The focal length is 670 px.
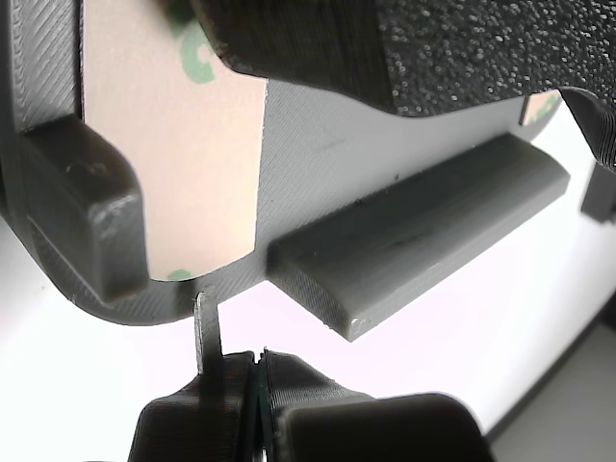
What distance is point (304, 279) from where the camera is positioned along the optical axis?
0.115m

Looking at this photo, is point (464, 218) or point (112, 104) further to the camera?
point (464, 218)

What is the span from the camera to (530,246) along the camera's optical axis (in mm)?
418

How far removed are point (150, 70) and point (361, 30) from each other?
0.109ft

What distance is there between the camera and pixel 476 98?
69 mm

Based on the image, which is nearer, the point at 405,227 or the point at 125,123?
the point at 125,123

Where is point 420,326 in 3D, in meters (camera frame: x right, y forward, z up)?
(0.052, 0.338, -0.041)

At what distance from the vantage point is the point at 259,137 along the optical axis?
0.102 m

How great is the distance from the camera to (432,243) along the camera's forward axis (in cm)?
12.8

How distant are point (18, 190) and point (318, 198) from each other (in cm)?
6.1

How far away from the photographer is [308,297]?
116 mm

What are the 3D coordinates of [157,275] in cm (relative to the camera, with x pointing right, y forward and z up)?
(-2.5, 10.0, -0.5)

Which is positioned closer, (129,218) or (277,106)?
(129,218)

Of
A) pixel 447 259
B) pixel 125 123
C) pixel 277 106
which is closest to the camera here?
pixel 125 123

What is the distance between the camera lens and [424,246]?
0.416ft

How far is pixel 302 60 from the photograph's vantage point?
6.7 centimetres

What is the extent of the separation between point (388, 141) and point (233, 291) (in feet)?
0.140

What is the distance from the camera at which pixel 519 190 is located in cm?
15.0

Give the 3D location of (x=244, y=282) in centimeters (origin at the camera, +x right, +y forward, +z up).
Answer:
(-1.3, 12.0, -0.7)

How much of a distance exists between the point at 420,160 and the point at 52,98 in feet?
0.293

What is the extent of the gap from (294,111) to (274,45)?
0.039m

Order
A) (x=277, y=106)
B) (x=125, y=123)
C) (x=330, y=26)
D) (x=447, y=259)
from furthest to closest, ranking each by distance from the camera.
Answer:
(x=447, y=259) → (x=277, y=106) → (x=125, y=123) → (x=330, y=26)

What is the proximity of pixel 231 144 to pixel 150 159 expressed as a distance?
0.048 feet
